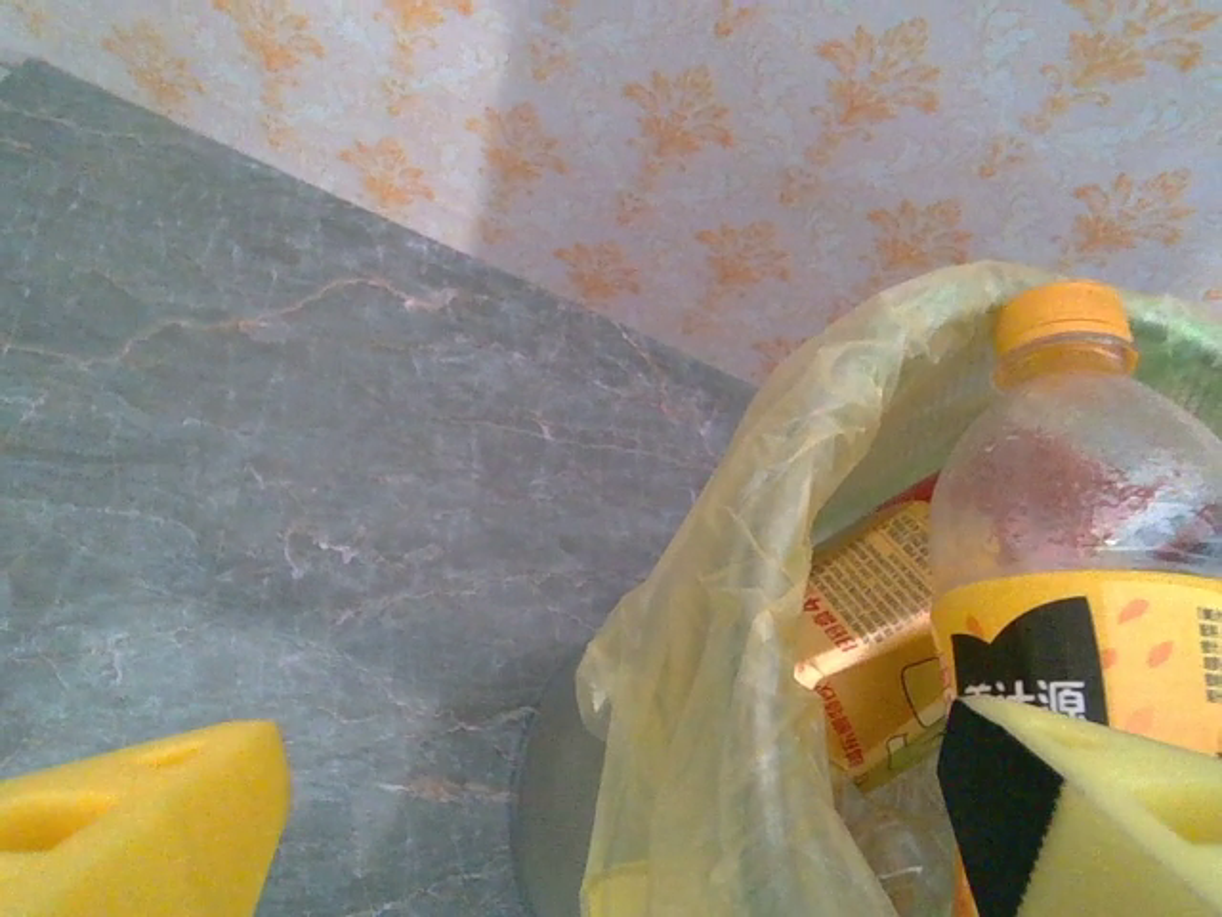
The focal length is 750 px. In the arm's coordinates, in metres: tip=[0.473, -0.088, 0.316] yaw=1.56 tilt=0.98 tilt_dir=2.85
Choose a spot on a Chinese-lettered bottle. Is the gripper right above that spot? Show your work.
Chinese-lettered bottle: pixel (1075, 514)
Going straight down, the gripper lands at: (372, 815)
Error right in the picture ≈ 0.099 m
Error up in the picture ≈ 0.045 m
Picture right, in the arm's axes = (cos(yaw), sin(yaw)) = (cos(1.56), sin(1.56)) = (0.011, 1.000)
Picture up, in the arm's axes = (-sin(yaw), cos(yaw)) = (-1.000, 0.011)
Move = error right × picture right + error up × picture up = 0.099 × (0.011, 1.000) + 0.045 × (-1.000, 0.011) = (-0.044, 0.099) m
Goal = tip + move = (0.473, -0.088) + (-0.044, 0.099) = (0.429, 0.011) m
Distance to move = √((-0.044)² + 0.099²) = 0.108 m
Lined up (within 0.02 m)? 0.108 ≥ 0.02, so no
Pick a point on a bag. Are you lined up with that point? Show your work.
Bag: pixel (718, 822)
Going straight down, the gripper lands at: (372, 815)
Error right in the picture ≈ 0.031 m
Error up in the picture ≈ -0.009 m
Picture right, in the arm's axes = (cos(yaw), sin(yaw)) = (cos(1.56), sin(1.56)) = (0.011, 1.000)
Picture up, in the arm's axes = (-sin(yaw), cos(yaw)) = (-1.000, 0.011)
Move = error right × picture right + error up × picture up = 0.031 × (0.011, 1.000) + (-0.009) × (-1.000, 0.011) = (0.009, 0.031) m
Goal = tip + move = (0.473, -0.088) + (0.009, 0.031) = (0.482, -0.057) m
Distance to move = √(0.009² + 0.031²) = 0.032 m
Lined up (within 0.02 m)? 0.032 ≥ 0.02, so no
